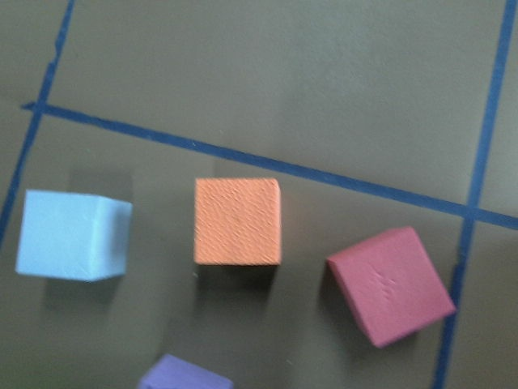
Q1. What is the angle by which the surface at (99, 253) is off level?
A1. 87 degrees

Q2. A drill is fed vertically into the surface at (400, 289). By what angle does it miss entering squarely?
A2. 0 degrees

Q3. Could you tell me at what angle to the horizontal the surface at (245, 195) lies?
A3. 1 degree

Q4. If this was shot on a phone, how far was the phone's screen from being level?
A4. 7 degrees

